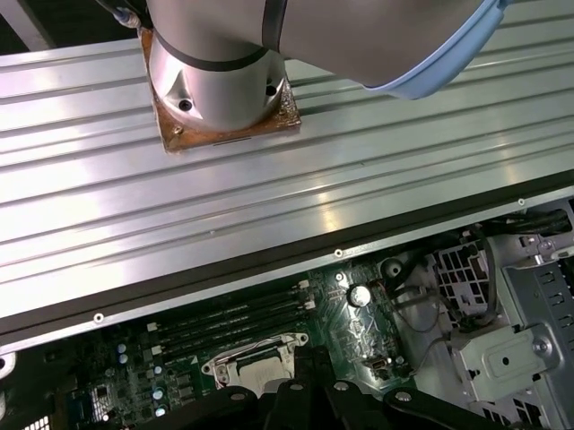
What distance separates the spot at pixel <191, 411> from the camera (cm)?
approx. 9.6 centimeters

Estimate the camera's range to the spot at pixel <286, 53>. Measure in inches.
approx. 10.6 inches

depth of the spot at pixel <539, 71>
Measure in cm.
approx. 50.9 centimeters

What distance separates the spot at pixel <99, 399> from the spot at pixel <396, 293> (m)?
approx. 0.303 meters

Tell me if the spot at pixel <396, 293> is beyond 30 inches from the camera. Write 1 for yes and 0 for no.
0

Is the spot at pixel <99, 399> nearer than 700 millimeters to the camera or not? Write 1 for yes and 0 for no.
1

